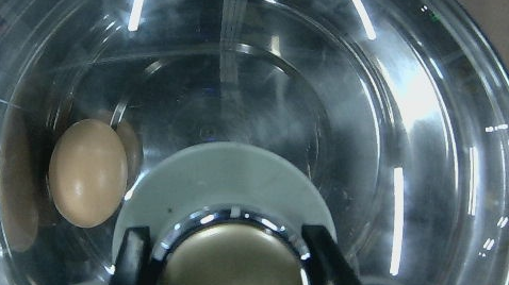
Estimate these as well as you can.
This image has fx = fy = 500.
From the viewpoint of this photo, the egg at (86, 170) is 26 centimeters away.
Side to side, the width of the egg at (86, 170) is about 4 centimeters.
